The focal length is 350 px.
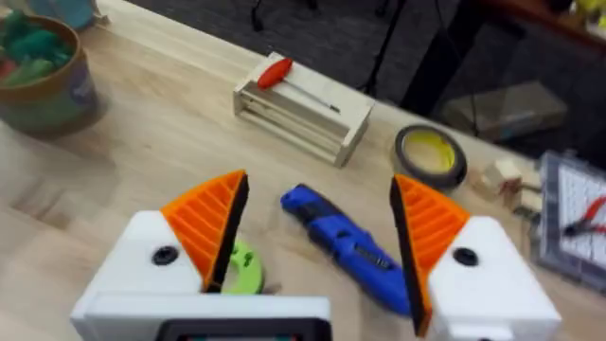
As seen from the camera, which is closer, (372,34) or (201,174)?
(201,174)

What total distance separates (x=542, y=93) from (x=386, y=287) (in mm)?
2027

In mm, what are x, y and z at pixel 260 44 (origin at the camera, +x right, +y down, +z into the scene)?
(-269, -699, 2014)

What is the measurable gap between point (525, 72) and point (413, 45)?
724mm

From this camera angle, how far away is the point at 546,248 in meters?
0.44

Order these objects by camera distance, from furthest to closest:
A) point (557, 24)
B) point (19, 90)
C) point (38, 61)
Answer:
point (557, 24) → point (38, 61) → point (19, 90)

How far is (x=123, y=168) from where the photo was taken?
460mm

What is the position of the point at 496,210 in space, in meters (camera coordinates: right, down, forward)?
(0.275, 0.066, 0.504)

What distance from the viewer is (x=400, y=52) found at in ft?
7.10

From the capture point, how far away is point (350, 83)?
1936 mm

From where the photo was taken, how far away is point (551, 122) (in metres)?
1.87

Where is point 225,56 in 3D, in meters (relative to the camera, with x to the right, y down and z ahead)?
(-0.143, -0.192, 0.610)

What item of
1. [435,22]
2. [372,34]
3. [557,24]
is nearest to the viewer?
[557,24]

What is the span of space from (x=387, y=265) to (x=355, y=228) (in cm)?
5.6

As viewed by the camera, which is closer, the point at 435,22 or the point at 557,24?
the point at 557,24

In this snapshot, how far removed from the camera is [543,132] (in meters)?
1.89

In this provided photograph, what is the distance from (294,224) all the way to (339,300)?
0.11m

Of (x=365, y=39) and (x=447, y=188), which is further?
(x=365, y=39)

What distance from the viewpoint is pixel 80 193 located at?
432 mm

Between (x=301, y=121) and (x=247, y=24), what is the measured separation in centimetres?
183.2

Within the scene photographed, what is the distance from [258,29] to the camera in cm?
208.2

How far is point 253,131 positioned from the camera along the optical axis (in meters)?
0.52

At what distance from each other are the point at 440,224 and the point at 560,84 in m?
2.58
